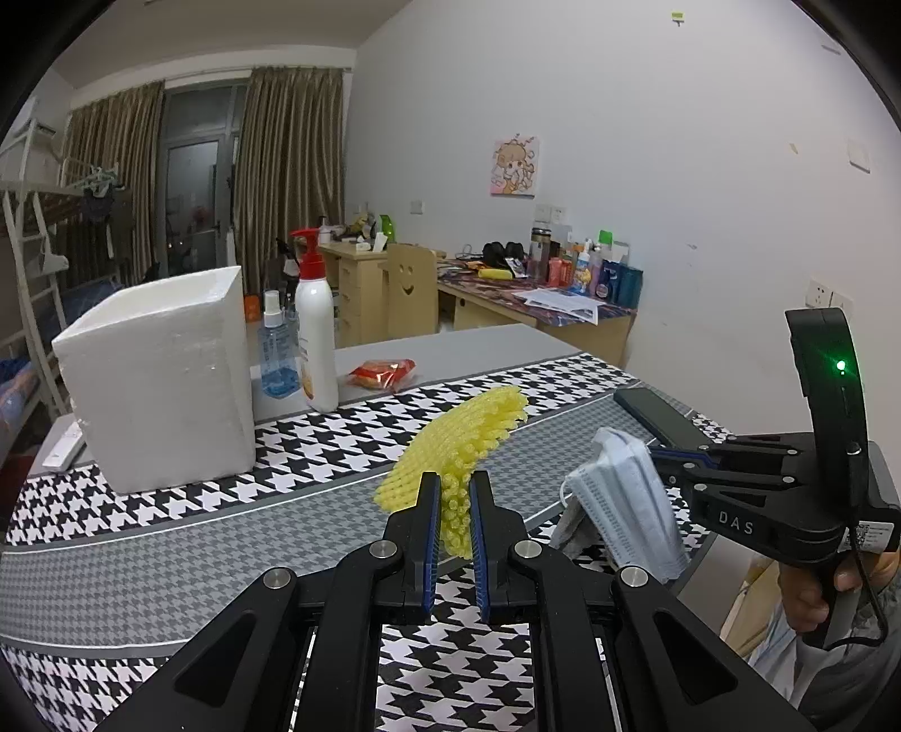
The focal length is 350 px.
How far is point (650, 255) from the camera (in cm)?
102.1
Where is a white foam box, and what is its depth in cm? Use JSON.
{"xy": [155, 367], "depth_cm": 18.8}
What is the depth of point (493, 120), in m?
1.385
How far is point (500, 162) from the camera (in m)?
1.442
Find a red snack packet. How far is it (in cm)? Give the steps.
Location: (373, 374)
Edges: (349, 376), (407, 375)
Size in the image = sqrt((407 - 349)^2 + (376 - 375)^2) = 58 px
True size ≈ 7.6 cm
Distance from the camera = focal length * true size / size in the image = 350 * 7.6 / 58 = 45.9 cm
